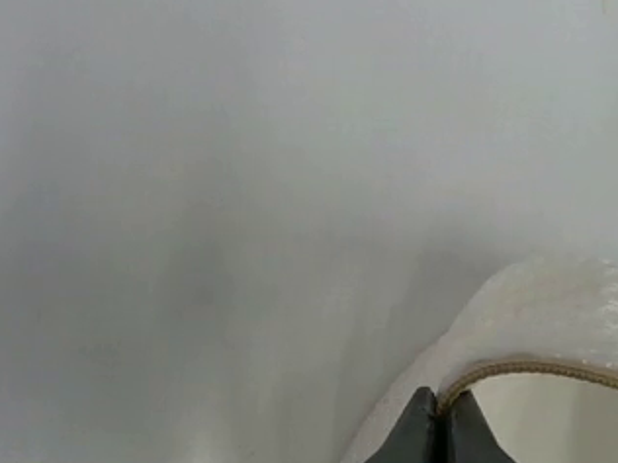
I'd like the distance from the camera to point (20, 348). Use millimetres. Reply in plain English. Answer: The camera is separated from point (20, 348) by 173 mm.
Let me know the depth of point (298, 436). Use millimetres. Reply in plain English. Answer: Along the camera's viewing axis, point (298, 436) is 199 mm out.
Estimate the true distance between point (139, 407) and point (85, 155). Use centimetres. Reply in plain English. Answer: The actual distance between point (139, 407) and point (85, 155) is close to 5.8 cm.
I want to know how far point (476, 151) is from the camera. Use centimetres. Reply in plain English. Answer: Point (476, 151) has a depth from the camera of 23.5 cm.
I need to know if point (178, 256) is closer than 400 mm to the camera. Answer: yes
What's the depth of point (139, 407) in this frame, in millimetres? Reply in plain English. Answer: Looking through the camera, point (139, 407) is about 183 mm away.
